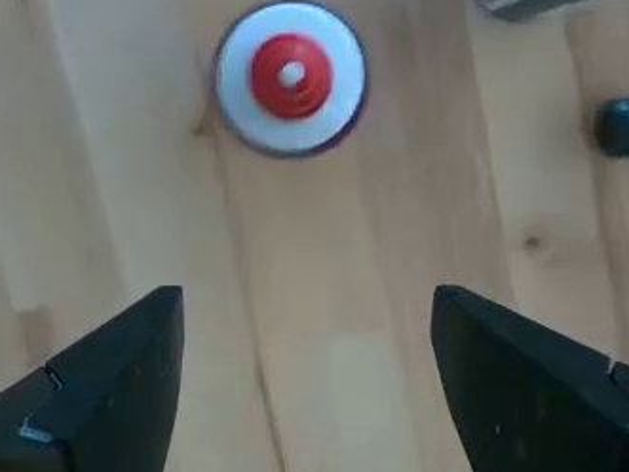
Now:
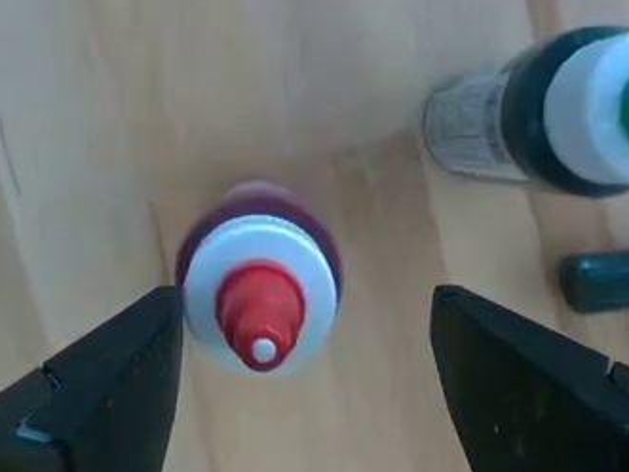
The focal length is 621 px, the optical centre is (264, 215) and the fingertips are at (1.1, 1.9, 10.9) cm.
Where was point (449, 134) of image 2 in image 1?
out of view
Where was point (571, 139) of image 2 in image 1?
out of view
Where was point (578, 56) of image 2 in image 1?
out of view
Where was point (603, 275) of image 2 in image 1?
out of view
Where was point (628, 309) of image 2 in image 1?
out of view
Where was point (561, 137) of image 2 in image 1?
out of view
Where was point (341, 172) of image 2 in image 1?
[383, 15]
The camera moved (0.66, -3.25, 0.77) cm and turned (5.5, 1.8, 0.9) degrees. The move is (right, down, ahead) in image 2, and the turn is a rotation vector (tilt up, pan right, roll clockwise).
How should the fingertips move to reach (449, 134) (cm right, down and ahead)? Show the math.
In image 1: out of view, so can't triangulate
Depth ≈ 17.1 cm
Right of the camera = (x − centre x) × depth ÷ focal length = (449 − 264) × 17.1 ÷ 621 = 5.1 cm
Down from the camera = (y − centre y) × depth ÷ focal length = (134 − 215) × 17.1 ÷ 621 = -2.2 cm
Offset = (right, down, depth) − fingertips = (5.1, -2.2, 17.1) − (1.1, 1.9, 10.9) = (4.0, -4.1, 6.2) cm
Is that point where the fingertips would close? no
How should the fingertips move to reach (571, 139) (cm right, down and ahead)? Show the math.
In image 1: out of view, so can't triangulate
Depth ≈ 11.0 cm
Right of the camera = (x − centre x) × depth ÷ focal length = (571 − 264) × 11.0 ÷ 621 = 5.4 cm
Down from the camera = (y − centre y) × depth ÷ focal length = (139 − 215) × 11.0 ÷ 621 = -1.3 cm
Offset = (right, down, depth) − fingertips = (5.4, -1.3, 11.0) − (1.1, 1.9, 10.9) = (4.3, -3.2, 0.1) cm
Is that point where the fingertips would close? no
